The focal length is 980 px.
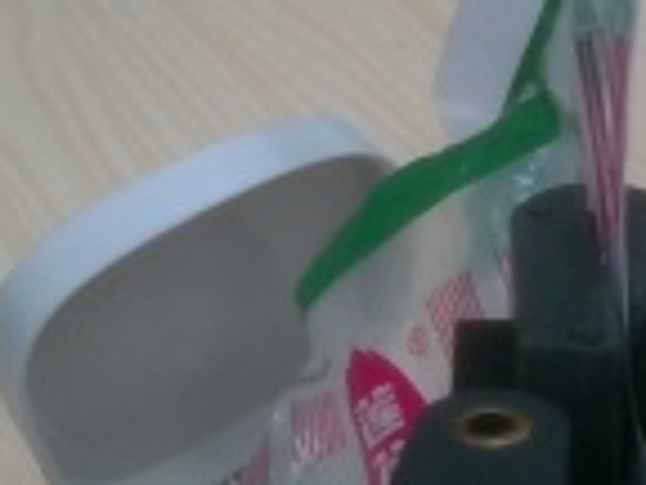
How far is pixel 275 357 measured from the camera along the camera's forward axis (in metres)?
0.194

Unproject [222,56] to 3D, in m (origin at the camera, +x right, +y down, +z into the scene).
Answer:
(-0.042, -0.080, 0.428)

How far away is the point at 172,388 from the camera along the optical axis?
17.7cm

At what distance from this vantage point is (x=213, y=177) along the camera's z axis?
0.151 metres

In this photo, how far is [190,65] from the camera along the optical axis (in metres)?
0.424

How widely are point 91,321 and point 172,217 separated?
0.77 inches

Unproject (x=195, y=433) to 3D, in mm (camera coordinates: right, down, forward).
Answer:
(-23, 36, 192)

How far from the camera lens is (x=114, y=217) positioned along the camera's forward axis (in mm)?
148

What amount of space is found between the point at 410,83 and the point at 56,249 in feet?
0.960

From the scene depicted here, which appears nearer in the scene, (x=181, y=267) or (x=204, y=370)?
(x=181, y=267)

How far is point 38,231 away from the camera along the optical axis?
0.370 meters

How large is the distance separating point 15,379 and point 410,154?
0.263 metres

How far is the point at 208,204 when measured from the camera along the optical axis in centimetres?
14.9

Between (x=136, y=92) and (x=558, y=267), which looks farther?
(x=136, y=92)

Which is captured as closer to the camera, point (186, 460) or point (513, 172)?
point (513, 172)

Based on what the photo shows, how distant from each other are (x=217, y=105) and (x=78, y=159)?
0.190ft

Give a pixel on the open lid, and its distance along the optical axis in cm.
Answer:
[168,312], 16.1 cm

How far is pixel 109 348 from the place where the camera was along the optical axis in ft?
0.521
